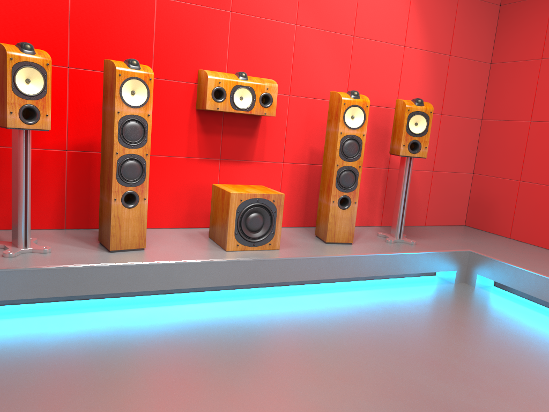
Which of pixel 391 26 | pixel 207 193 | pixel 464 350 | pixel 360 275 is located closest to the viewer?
pixel 464 350

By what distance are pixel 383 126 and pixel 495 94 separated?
3.86 feet

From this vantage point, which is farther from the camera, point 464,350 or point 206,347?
point 464,350

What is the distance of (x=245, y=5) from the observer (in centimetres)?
325

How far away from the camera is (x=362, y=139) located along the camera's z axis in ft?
10.5

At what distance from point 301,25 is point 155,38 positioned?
3.50 ft

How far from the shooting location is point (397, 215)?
140 inches

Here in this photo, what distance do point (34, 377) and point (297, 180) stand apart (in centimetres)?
233

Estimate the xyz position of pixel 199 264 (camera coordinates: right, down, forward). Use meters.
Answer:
(-0.41, 0.32, 2.61)

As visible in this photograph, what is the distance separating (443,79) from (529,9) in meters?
0.87

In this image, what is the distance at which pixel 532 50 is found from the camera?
393 centimetres

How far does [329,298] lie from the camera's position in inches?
116

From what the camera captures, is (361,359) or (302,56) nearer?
(361,359)

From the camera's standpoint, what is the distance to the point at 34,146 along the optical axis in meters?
2.86

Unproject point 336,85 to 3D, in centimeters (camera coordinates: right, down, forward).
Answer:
(48, -93, 366)

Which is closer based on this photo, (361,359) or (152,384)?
(152,384)

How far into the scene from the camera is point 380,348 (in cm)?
231

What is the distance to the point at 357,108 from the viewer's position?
316cm

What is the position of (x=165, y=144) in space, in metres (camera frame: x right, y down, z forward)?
(-0.73, -0.41, 3.19)

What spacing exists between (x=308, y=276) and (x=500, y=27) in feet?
9.80

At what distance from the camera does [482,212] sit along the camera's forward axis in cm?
436

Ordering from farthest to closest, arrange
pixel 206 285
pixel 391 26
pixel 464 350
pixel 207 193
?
pixel 391 26 → pixel 207 193 → pixel 206 285 → pixel 464 350

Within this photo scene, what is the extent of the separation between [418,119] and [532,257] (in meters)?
1.31
